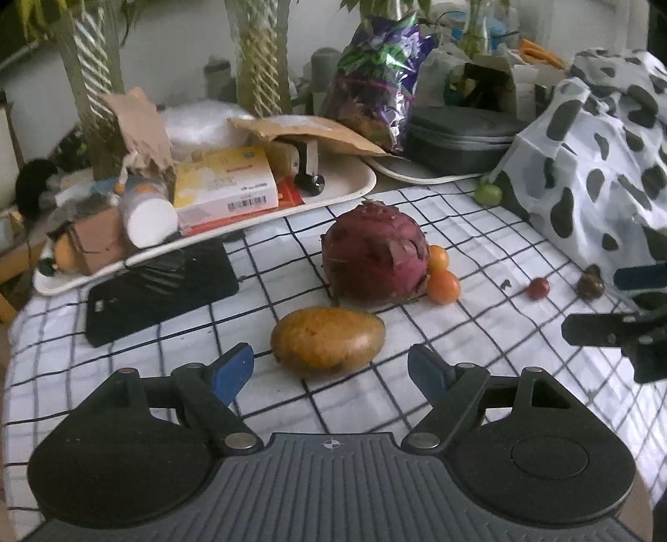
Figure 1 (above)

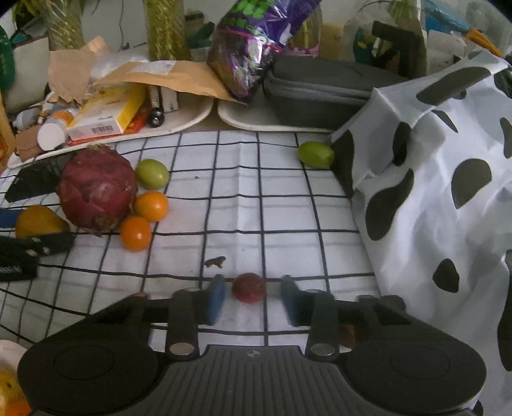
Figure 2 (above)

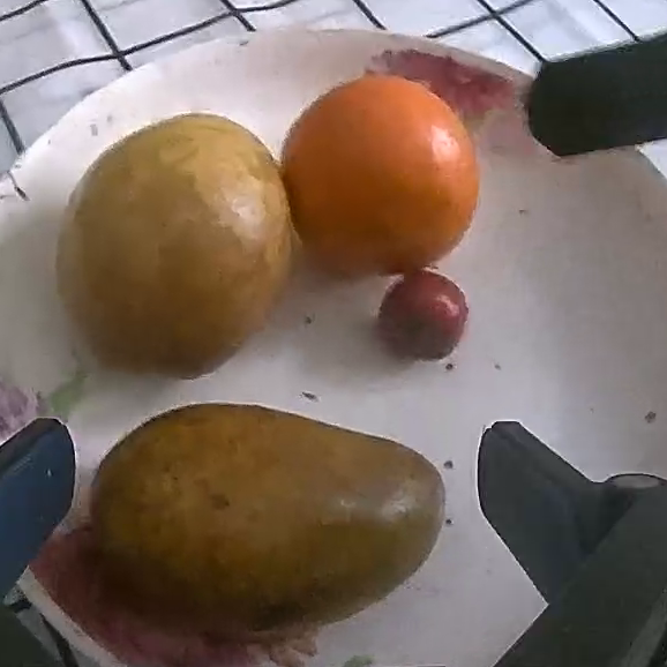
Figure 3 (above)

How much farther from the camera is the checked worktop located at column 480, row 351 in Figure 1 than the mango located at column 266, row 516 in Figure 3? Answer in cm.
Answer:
5.3 cm
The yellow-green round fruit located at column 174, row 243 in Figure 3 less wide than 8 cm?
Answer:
Yes
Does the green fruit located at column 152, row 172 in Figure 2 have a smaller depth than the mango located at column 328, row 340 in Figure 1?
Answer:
No
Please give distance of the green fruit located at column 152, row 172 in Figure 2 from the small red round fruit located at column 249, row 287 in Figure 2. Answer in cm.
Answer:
14.2 cm
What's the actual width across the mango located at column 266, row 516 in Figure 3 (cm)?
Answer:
6.8 cm
